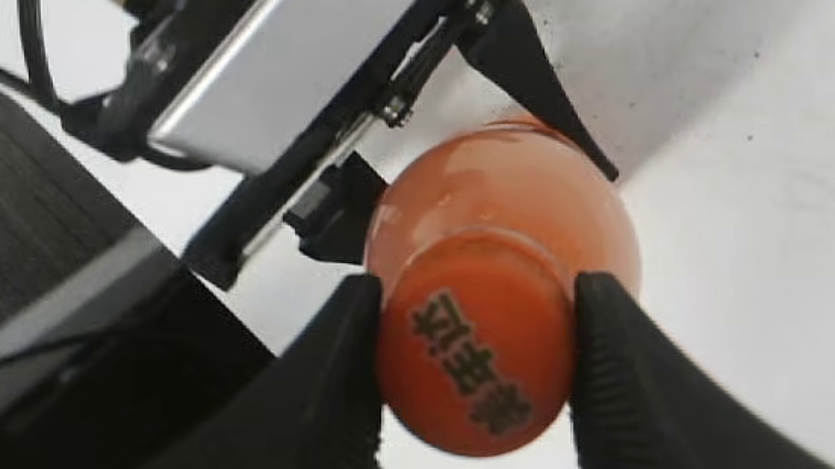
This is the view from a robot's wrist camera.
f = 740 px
How far is it from the fingertips to the orange cap @ (480,360)? -> The gap is 1.7 cm.
